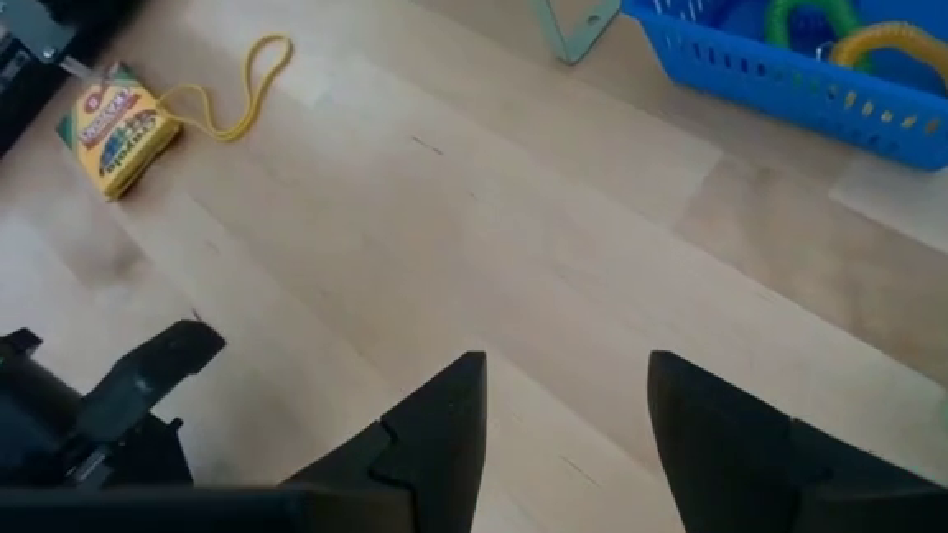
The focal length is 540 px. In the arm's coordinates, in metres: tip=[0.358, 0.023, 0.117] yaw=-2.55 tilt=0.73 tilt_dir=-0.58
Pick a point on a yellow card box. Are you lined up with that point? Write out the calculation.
Yellow card box: at (120, 132)
Going straight down, the gripper lands at: (653, 415)
Offset right in the picture ≈ -0.355 m
Offset up in the picture ≈ 0.203 m
Picture right, in the arm's axes = (cos(yaw), sin(yaw)) = (cos(-2.55), sin(-2.55)) = (-0.830, -0.558)
Picture up, in the arm's axes = (-sin(yaw), cos(yaw)) = (0.558, -0.830)
Move = offset right * picture right + offset up * picture up = -0.355 * (-0.830, -0.558) + 0.203 * (0.558, -0.830) = (0.408, 0.030) m
New position = tip + move = (0.358, 0.023) + (0.408, 0.030) = (0.766, 0.053) m
Length of the move = sqrt(0.408^2 + 0.030^2) = 0.409 m
Lined up (within 0.02 m)? 0.409 >= 0.02, so no
